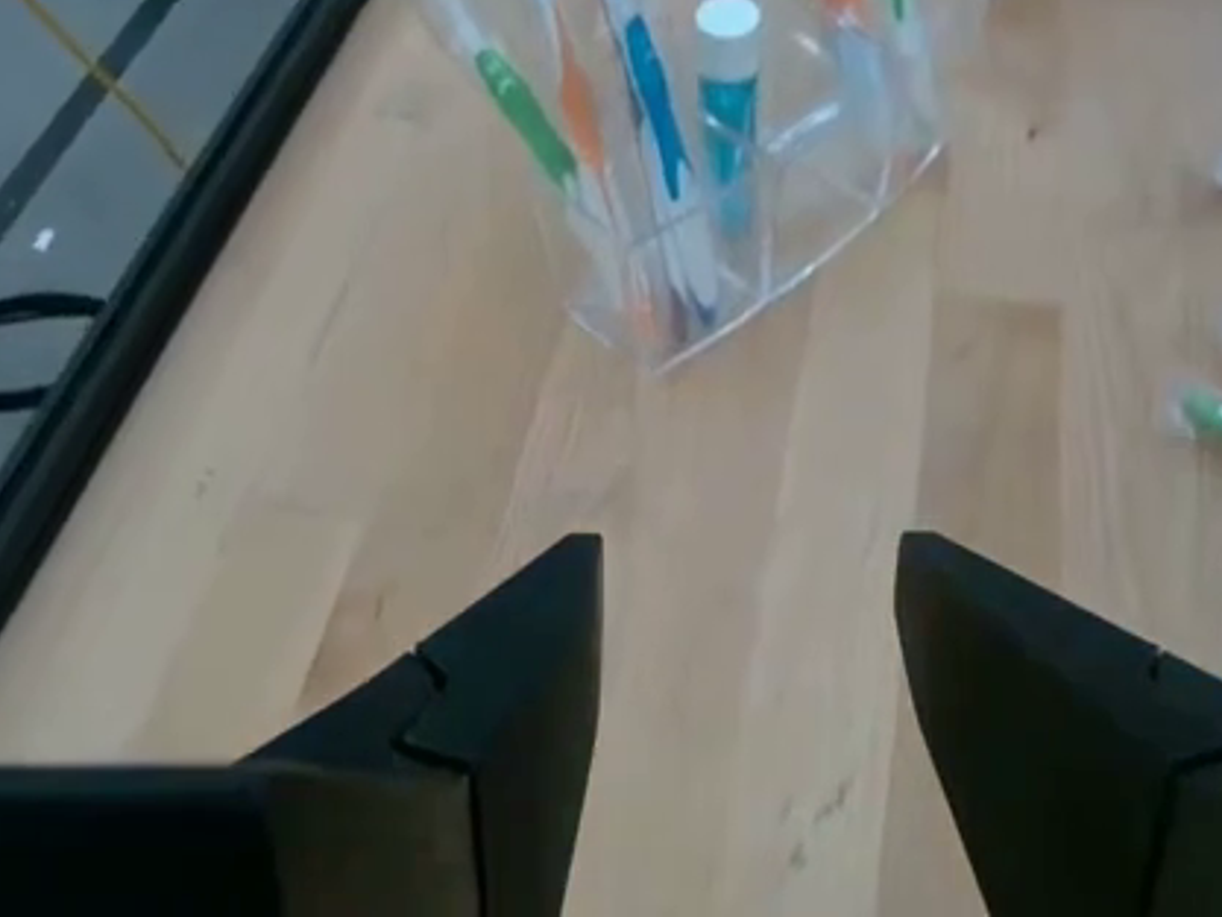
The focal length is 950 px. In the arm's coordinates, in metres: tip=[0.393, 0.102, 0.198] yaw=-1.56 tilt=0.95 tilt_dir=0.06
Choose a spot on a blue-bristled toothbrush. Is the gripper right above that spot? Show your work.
Blue-bristled toothbrush: at (681, 209)
Spot straight below the gripper: (743, 852)
Gap right in the image ~ -0.011 m
Gap up in the image ~ 0.193 m
Image right, in the arm's axes = (cos(yaw), sin(yaw)) = (cos(-1.56), sin(-1.56)) = (0.011, -1.000)
Image up, in the arm's axes = (-sin(yaw), cos(yaw)) = (1.000, 0.011)
Move = gap right * image right + gap up * image up = -0.011 * (0.011, -1.000) + 0.193 * (1.000, 0.011) = (0.193, 0.013) m
Goal = tip + move = (0.393, 0.102) + (0.193, 0.013) = (0.586, 0.115) m
Distance to move = sqrt(0.193**2 + 0.013**2) = 0.193 m
Lined up (within 0.02 m)? 0.193 >= 0.02, so no
